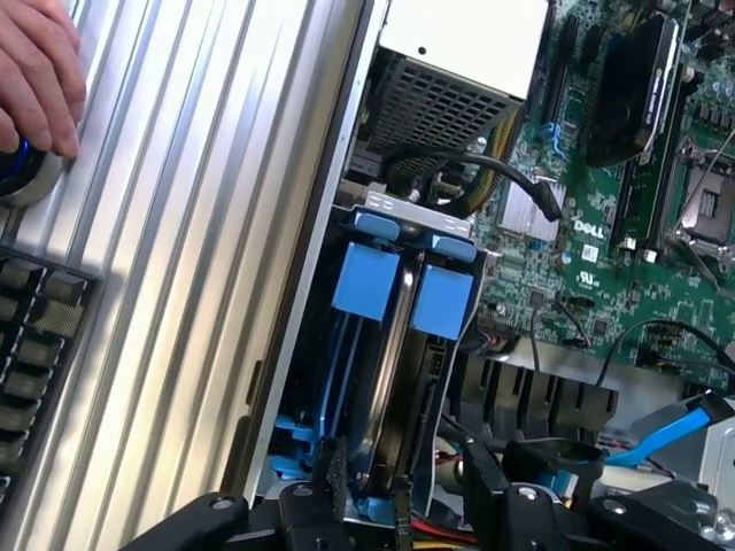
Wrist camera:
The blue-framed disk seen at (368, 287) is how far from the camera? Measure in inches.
About 6.8 in from the camera.
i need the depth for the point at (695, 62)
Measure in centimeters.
I'd say 37.0 cm.
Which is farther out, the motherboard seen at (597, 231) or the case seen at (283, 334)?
It's the motherboard.
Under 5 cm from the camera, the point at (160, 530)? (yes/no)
No
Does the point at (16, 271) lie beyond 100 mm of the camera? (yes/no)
Yes
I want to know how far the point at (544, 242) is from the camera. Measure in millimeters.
That's 340 mm.
